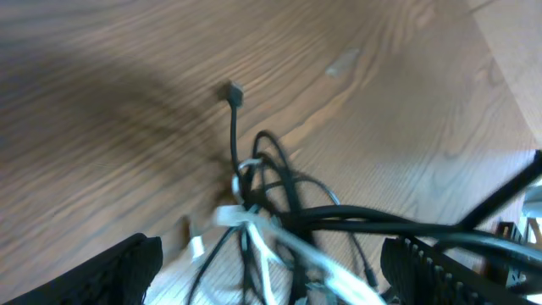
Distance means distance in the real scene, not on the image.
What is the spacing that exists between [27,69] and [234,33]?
6.76 inches

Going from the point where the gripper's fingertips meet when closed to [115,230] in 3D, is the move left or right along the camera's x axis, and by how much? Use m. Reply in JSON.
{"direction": "left", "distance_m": 0.112}

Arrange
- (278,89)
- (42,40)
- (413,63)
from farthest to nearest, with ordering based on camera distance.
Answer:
(413,63) → (278,89) → (42,40)

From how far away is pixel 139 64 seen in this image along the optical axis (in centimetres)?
22.5

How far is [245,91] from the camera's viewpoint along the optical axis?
27.4 cm

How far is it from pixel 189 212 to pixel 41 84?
0.450 ft

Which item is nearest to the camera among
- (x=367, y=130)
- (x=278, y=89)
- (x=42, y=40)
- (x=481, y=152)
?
(x=42, y=40)

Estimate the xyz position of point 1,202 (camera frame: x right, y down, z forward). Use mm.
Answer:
(-166, 30, 167)

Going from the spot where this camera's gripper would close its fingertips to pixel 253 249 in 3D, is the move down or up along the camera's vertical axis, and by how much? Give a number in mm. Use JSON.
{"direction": "down", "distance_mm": 53}

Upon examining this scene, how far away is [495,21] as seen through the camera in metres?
0.626

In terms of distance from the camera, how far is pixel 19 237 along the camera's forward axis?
16.8cm

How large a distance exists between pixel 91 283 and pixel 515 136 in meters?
0.859

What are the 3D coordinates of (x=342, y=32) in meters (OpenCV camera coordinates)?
(0.095, -0.164, 0.374)

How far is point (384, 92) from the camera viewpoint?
40.1cm

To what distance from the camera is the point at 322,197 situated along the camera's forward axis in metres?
0.301

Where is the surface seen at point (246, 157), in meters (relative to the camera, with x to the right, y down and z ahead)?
(-0.025, 0.004, 0.262)

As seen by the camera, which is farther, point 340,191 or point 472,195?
point 472,195

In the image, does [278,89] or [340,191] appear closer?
[278,89]

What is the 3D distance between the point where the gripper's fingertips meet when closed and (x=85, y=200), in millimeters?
159

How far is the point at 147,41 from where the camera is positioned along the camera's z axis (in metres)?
0.232

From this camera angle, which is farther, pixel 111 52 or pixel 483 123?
pixel 483 123

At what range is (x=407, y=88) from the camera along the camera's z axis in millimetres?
435

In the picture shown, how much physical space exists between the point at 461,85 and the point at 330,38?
35.3 cm

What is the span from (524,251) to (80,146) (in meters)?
0.242

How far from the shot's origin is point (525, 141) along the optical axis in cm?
68.3

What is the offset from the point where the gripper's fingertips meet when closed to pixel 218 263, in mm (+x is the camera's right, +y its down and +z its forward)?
(-44, 58, 134)

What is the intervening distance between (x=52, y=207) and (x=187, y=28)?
181mm
